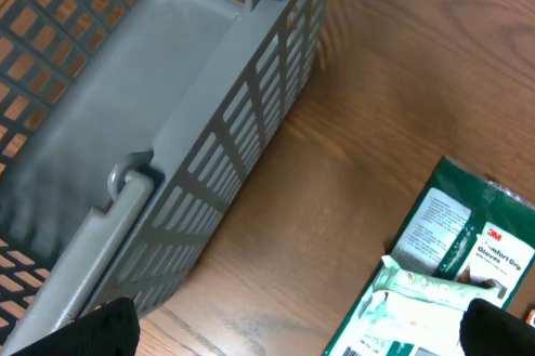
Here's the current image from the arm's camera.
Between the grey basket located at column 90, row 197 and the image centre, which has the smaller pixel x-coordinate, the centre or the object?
the object

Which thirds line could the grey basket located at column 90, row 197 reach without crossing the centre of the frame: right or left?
left

